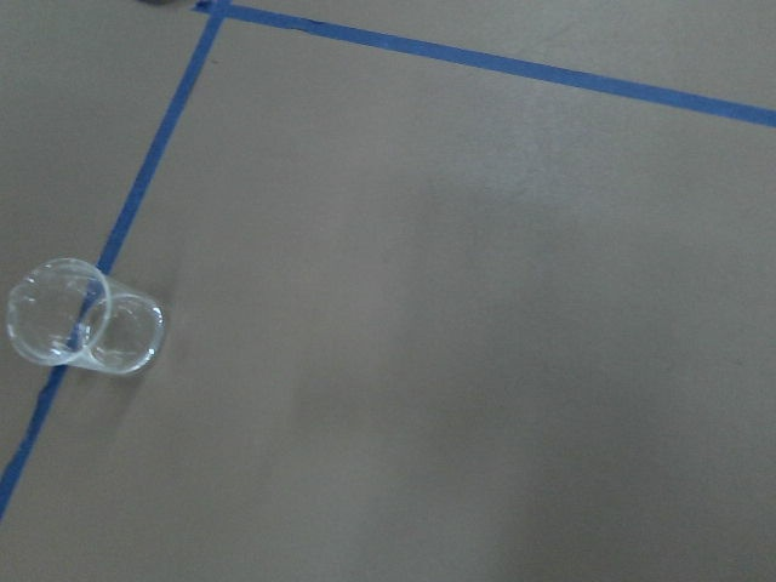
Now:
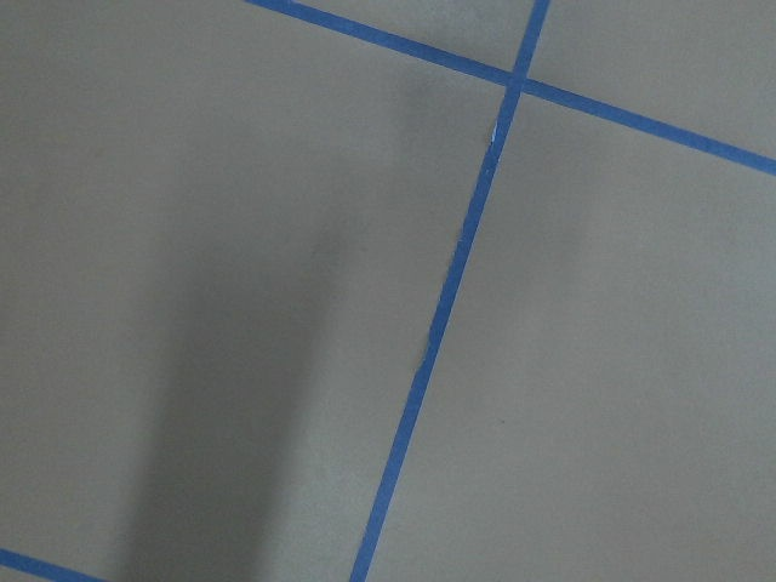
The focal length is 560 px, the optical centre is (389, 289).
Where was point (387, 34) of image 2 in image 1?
[719, 103]
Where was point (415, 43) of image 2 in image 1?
[756, 110]
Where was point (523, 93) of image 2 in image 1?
out of view
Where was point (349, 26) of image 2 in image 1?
[672, 98]
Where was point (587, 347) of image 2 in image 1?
out of view
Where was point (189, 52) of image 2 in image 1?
[486, 139]
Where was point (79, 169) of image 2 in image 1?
[364, 276]
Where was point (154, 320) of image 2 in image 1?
[464, 463]
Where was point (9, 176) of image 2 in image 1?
[283, 287]
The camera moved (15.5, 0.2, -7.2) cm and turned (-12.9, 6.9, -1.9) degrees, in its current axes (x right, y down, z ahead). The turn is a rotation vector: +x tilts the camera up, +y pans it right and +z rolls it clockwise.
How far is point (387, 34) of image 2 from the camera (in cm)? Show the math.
Match in image 1: (719, 103)
Lens distortion: small
Corrected for the turn = (719, 103) rotated by (12.9, -6.9, 1.9) degrees = (670, -22)
Disparity in x = 670 - 387 = 283 px
Pixels from centre = 670 - 389 = 281 px
Depth = (focal length * move right - pixels from centre * move ahead) / disparity = (560 * 15.5 - 281 * (-7.2)) / 283 = (8680 - (-2023.2)) / 283 = 10703.2 / 283 = 37.8 cm
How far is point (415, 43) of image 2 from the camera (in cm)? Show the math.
Match in image 1: (756, 110)
Lens distortion: small
Corrected for the turn = (756, 110) rotated by (12.9, -6.9, 1.9) degrees = (704, -11)
Disparity in x = 704 - 415 = 289 px
Pixels from centre = 704 - 389 = 315 px
Depth = (focal length * move right - pixels from centre * move ahead) / disparity = (560 * 15.5 - 315 * (-7.2)) / 289 = (8680 - (-2268)) / 289 = 10948 / 289 = 37.9 cm
